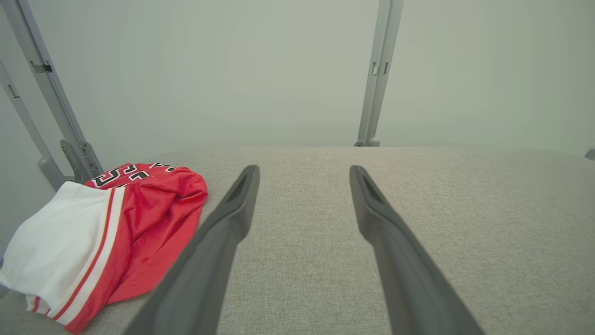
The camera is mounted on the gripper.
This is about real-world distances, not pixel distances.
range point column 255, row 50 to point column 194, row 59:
18.2 centimeters
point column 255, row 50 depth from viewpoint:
65.6 centimeters
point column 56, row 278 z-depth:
18.9 centimeters
